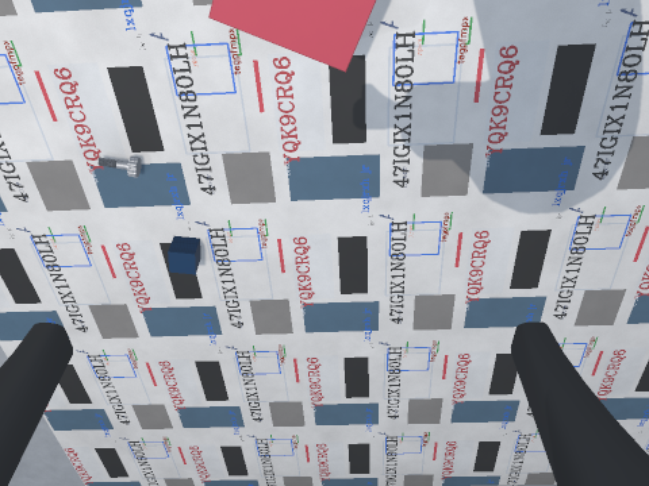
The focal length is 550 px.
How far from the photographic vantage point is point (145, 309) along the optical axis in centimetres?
63.6

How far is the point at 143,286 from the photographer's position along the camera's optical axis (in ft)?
2.017

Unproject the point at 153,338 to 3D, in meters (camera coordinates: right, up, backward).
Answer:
(-0.206, -0.115, -0.665)

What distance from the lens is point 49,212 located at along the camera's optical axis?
55.5cm

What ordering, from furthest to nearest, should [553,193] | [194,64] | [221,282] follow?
[221,282] → [553,193] → [194,64]

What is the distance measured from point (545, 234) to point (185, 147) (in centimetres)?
36.5

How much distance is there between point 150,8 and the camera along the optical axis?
435mm

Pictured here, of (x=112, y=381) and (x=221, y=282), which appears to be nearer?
(x=221, y=282)

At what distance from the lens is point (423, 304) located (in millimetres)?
624

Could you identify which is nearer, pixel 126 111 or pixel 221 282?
pixel 126 111

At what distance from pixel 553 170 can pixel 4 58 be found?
492 millimetres

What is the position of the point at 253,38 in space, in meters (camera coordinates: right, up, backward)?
(-0.057, 0.166, -0.447)

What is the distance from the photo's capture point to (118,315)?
0.642 meters

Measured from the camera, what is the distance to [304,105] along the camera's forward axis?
18.97 inches

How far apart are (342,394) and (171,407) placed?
0.767ft

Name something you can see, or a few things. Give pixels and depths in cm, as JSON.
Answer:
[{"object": "cube", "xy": [184, 255], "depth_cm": 55.2}, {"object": "bolt", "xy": [129, 166], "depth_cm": 50.1}]

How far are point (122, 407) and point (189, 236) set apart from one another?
0.320 metres

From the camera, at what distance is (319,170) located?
1.709ft
